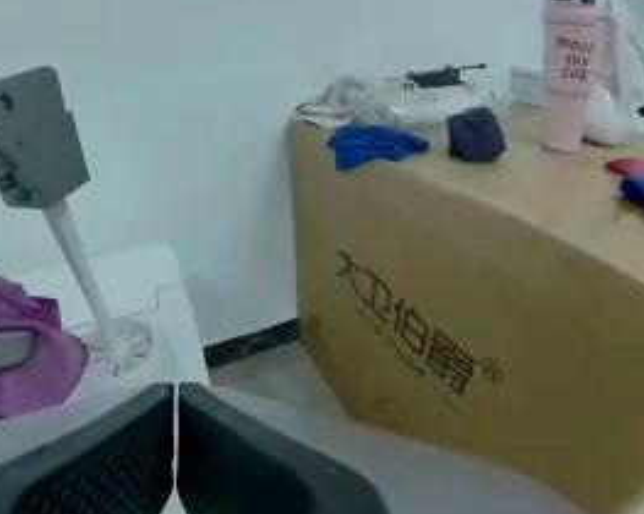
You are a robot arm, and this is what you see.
Find the depth of the brush handle at (30, 138).
About 17.4 cm.

Measured from the camera, is the cloth at (40, 375) farther than the surface at (219, 363)? True or false?
False.

How much distance separates the camera from the surface at (461, 309)?
About 49.4 cm.

For this image, determine the depth of the surface at (131, 338).
About 35.3 cm.

Tell me the distance from the viewpoint to the surface at (449, 145).
About 59.9 cm.

is the surface at (456, 233) more distant from the lens than the surface at (121, 184)
True or false?
False.

